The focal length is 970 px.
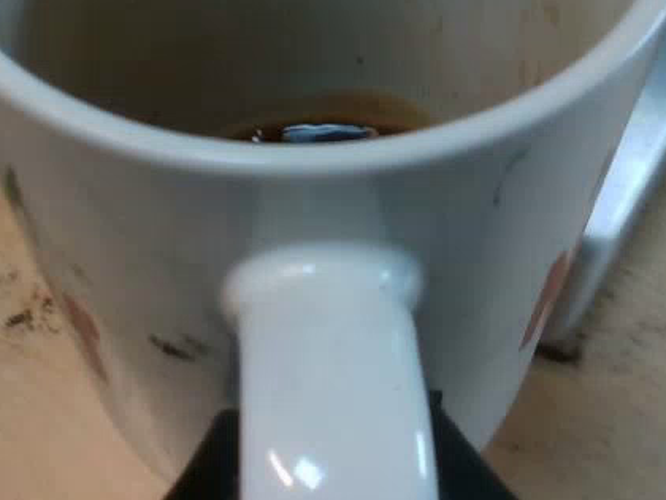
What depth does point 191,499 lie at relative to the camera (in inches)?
3.33

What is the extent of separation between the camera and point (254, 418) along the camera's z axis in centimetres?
8.8

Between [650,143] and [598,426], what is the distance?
3.44 inches

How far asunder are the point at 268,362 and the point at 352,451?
0.01m

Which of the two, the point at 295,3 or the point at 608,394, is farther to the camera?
the point at 608,394

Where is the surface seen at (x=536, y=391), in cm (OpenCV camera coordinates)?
(6.3, 4.4, 30.1)

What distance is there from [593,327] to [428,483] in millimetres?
242

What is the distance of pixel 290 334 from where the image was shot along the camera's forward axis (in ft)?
0.31

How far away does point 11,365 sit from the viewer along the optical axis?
306 mm

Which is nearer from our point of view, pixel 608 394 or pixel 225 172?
pixel 225 172

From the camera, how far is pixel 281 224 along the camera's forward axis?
0.09m

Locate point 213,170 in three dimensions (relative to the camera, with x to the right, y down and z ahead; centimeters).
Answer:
(-1.1, -0.7, 8.8)

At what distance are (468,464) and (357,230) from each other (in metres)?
0.03

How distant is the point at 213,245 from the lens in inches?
3.81

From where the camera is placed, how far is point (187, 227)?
0.311 ft

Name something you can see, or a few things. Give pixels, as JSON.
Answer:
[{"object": "white mug", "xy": [113, 254]}]

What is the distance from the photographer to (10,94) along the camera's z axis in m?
0.09

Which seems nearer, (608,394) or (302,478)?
(302,478)
